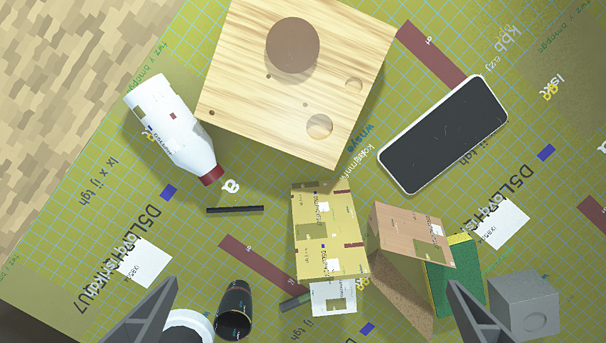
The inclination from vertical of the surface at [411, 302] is 26 deg.
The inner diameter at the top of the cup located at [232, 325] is 44 mm.
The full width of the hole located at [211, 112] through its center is 6 mm.
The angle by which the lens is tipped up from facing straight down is 18 deg.
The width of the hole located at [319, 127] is 30 mm.
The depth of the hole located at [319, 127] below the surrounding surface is 12 mm.
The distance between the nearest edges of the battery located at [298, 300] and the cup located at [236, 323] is 42 mm.
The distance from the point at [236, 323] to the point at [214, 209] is 154 mm.
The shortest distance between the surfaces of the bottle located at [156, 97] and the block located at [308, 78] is 8 mm.
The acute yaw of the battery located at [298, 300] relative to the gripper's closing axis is 26 deg.
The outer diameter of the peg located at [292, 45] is 55 mm.
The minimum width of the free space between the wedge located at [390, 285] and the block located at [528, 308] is 84 mm.
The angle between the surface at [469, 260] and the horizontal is 0 deg.
